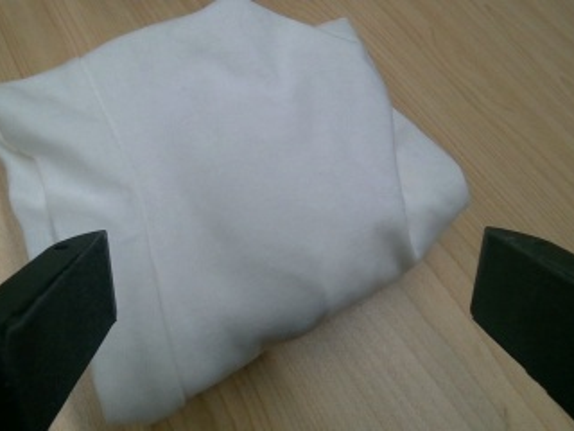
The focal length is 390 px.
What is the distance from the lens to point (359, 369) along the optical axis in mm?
156

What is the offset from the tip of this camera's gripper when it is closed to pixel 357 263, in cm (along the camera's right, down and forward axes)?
(2.4, 0.8, 2.3)

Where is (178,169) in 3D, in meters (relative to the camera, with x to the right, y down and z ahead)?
(-0.039, -0.017, 0.138)

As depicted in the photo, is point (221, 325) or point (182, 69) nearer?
point (221, 325)

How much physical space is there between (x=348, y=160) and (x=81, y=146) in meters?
0.099

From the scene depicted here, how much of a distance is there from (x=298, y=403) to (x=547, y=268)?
102mm

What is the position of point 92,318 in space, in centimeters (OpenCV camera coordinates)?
(-4.0, 2.1, 7.6)

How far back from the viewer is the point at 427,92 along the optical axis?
0.240 m

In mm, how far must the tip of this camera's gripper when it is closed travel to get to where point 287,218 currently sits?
21

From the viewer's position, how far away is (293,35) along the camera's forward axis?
0.577 feet

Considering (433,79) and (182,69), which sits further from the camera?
(433,79)

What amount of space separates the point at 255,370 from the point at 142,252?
0.062 m

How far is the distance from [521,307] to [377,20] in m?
0.231

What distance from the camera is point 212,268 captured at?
0.404 feet

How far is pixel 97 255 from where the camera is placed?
78 millimetres

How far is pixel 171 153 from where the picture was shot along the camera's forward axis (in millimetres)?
141

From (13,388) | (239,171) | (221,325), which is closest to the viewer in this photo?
(13,388)

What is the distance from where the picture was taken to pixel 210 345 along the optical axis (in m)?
0.117

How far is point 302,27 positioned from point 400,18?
12.0 cm

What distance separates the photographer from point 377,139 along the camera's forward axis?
154 millimetres

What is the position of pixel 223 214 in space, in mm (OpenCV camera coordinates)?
(-22, 0, 131)

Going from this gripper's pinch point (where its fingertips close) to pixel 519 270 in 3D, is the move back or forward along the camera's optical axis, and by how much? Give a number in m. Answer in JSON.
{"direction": "back", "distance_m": 0.031}

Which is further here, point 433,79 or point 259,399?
point 433,79

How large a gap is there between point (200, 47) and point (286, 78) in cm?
3.8

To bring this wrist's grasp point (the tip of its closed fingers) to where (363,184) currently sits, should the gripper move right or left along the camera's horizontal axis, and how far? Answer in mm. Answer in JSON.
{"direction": "right", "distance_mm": 27}

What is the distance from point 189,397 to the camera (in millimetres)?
117

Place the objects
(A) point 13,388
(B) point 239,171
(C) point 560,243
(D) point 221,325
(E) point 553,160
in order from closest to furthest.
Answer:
(A) point 13,388
(D) point 221,325
(B) point 239,171
(C) point 560,243
(E) point 553,160
